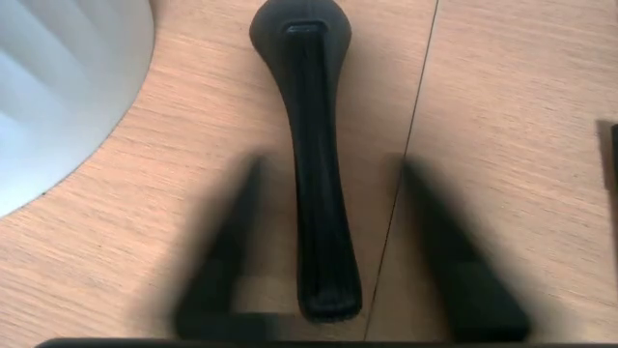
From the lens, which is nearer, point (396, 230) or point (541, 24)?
point (396, 230)

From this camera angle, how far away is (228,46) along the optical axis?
154mm

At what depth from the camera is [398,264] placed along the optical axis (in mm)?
122

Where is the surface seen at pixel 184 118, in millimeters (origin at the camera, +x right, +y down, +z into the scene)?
(-55, -24, 142)

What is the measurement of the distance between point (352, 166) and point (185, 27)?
0.352 ft

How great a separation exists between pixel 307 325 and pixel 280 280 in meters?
0.019

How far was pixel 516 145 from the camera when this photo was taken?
147 mm

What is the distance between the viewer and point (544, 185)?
0.458ft

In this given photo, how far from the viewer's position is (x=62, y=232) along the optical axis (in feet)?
0.415

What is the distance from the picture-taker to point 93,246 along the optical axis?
12.2 cm

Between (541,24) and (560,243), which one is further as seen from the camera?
(541,24)

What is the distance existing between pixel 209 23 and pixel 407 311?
0.158 meters

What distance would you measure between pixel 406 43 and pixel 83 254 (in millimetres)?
174

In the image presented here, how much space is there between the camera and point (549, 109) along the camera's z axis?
0.507ft

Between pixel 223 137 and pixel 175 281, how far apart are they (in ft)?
0.203

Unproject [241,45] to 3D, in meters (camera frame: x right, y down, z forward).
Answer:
(-0.032, -0.062, 0.155)

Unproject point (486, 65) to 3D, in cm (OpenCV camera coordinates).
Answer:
(9.3, -5.6, 16.3)

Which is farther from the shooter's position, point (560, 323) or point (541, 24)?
point (541, 24)

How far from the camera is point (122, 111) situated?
0.139m

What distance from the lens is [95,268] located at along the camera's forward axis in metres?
0.120

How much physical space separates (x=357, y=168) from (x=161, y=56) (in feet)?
0.351
